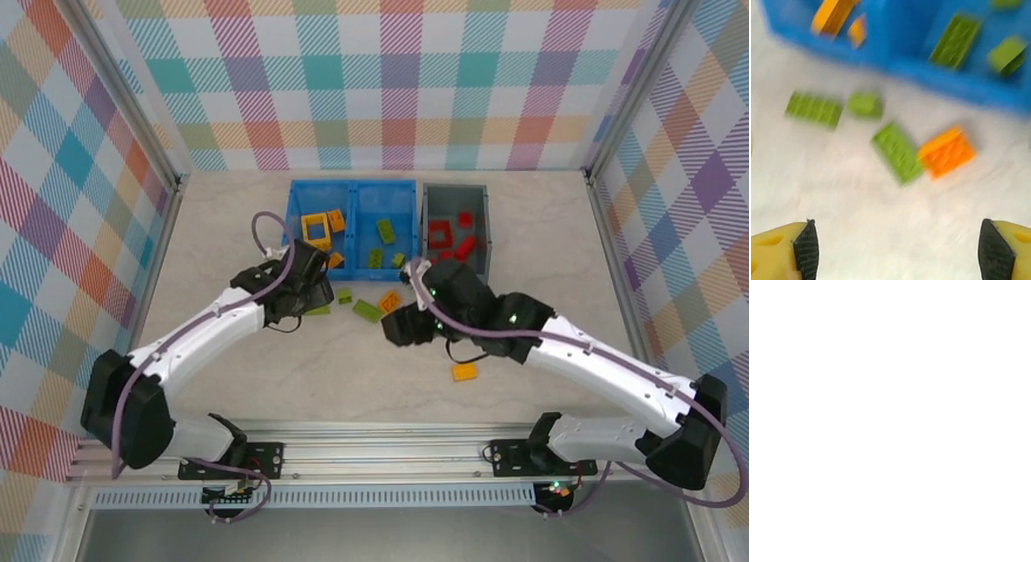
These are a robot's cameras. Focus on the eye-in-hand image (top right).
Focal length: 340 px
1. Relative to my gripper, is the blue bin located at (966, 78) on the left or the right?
Right
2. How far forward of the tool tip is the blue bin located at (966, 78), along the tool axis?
About 9.0 inches
